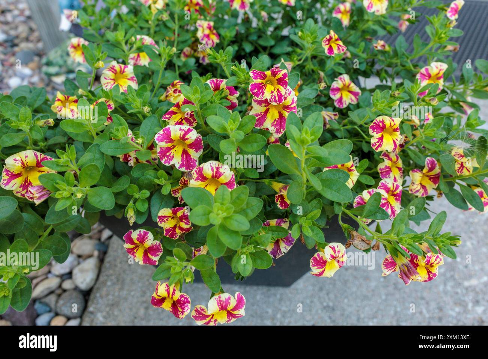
> Tell me the distance from the viewpoint to the yellow and pink flower located at 220,309. Report lengths in centimetres.
31.5 cm
> dist the river rock located at 86,273 to the yellow and pink flower located at 220,309? Report lengths in centimetres.
24.2 cm
> Looking at this photo, what's the depth of the green leaf located at 336,190? Report lengths in centimetres.
31.0 cm
> Say whether the river rock located at 86,273 sits closer to the lens than point 186,18 does. Answer yes or no.
no
> In this picture, how far from the camera is point 134,269? Report lengths in centimetres.
52.2 cm
> What's the distance from my viewpoint to point 381,24? Report lengths in centimetres.
43.5 cm
> Less than 29 cm between the lens and point 128,302? Answer yes or no.
no
> I'm wondering how far the green leaf located at 336,190 is from point 128,302. Report lengths in centimetres.
26.6 cm
